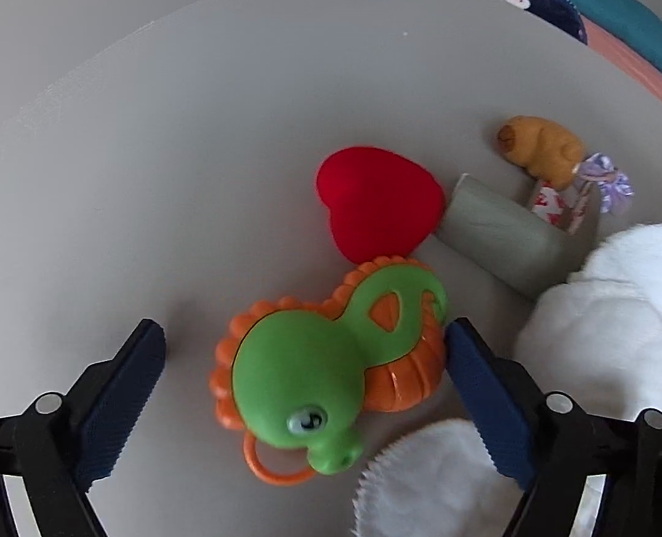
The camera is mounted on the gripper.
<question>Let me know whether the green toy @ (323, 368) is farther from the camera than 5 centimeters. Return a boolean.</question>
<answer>true</answer>
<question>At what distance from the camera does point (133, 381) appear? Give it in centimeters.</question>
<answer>8.9 centimeters</answer>
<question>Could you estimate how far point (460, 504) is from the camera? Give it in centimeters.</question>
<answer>10.4 centimeters</answer>
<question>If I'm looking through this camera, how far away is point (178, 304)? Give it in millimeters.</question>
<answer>124 millimeters</answer>
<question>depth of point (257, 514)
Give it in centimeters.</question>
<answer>9.7 centimeters</answer>
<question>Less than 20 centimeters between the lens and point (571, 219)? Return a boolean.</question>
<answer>true</answer>
